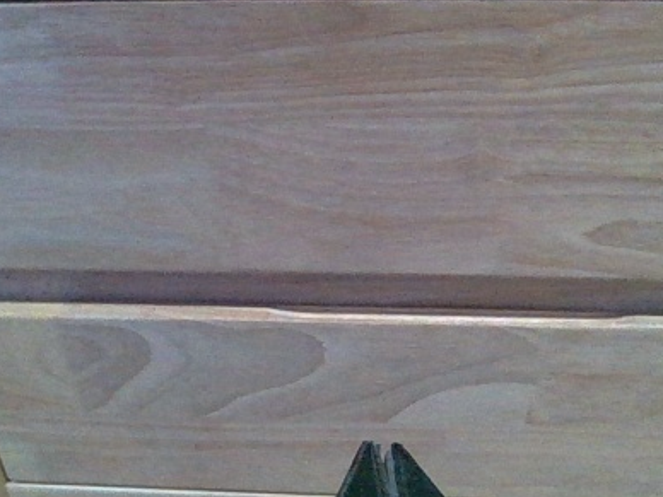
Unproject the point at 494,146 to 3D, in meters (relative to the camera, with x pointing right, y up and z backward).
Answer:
(0.072, 0.045, -0.308)

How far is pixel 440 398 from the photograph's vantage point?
0.376 m

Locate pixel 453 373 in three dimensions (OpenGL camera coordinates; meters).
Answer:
(0.066, -0.068, -0.367)

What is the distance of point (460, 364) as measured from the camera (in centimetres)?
36.3

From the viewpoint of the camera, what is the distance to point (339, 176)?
31.8 centimetres

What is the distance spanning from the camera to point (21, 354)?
0.375 m

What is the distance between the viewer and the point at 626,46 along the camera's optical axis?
0.286m

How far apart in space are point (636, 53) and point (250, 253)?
0.191 metres

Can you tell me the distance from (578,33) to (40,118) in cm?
23.5

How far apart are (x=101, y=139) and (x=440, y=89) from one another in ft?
0.502

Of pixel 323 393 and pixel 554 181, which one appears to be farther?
pixel 323 393

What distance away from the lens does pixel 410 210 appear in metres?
0.324

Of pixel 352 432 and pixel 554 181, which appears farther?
pixel 352 432

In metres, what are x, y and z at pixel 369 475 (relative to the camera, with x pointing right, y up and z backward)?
(0.005, -0.030, -0.086)

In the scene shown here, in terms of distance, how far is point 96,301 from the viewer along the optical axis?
36.8 cm

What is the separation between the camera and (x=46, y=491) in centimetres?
42.4

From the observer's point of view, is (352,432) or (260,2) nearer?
(260,2)

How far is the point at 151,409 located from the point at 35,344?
0.074 metres

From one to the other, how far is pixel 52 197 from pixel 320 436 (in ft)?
0.647

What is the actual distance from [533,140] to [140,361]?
0.234 m

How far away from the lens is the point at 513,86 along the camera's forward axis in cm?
29.6
